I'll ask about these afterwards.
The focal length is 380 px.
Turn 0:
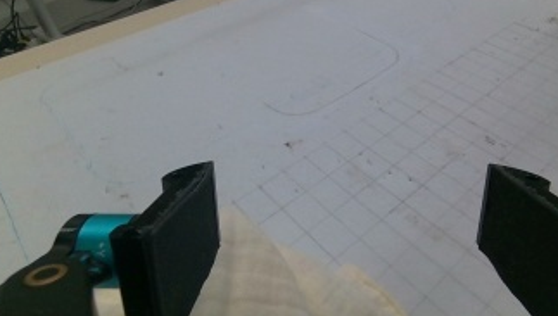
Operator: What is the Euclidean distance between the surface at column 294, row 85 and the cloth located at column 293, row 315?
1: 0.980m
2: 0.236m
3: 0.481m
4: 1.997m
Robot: 2
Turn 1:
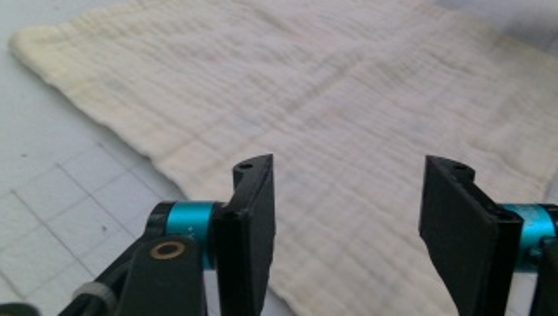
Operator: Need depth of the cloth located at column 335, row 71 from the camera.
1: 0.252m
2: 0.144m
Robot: 1
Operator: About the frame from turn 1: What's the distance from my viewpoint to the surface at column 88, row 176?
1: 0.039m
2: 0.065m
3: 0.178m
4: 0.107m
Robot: 3
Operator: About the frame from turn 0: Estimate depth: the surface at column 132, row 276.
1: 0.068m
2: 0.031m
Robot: 1
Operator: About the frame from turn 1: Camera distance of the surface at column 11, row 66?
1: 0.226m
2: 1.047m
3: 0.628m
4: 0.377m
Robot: 1
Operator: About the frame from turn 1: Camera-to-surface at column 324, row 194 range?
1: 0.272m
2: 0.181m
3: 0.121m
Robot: 2
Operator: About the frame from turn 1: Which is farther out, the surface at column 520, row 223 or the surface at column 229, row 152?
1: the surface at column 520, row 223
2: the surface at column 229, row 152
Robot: 2
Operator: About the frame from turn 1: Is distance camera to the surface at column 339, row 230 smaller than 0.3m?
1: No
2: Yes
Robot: 2
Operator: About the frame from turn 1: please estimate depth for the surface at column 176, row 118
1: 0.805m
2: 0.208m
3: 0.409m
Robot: 2
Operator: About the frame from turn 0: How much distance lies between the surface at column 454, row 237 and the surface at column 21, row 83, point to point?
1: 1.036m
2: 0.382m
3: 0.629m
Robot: 2
